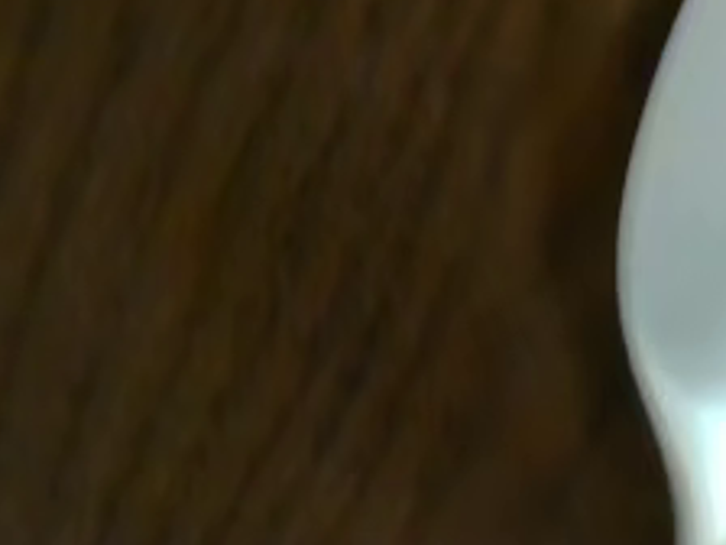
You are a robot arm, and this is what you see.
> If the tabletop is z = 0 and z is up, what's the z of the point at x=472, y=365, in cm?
0.0 cm.
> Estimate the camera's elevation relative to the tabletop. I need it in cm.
7.2 cm.
